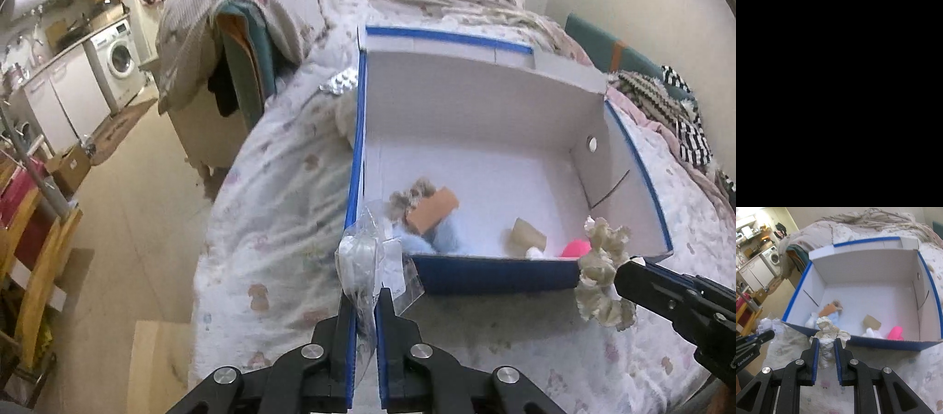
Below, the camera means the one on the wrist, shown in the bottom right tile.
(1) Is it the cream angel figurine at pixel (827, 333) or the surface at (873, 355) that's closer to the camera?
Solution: The cream angel figurine at pixel (827, 333).
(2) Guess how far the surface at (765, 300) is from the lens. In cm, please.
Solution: 180.1 centimeters.
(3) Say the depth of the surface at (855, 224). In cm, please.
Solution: 111.6 centimeters.
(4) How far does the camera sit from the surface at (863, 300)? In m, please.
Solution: 0.327 meters.
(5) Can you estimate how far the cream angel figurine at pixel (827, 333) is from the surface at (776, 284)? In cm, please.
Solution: 249.8 centimeters.
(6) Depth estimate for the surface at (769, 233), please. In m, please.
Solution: 2.031 meters.
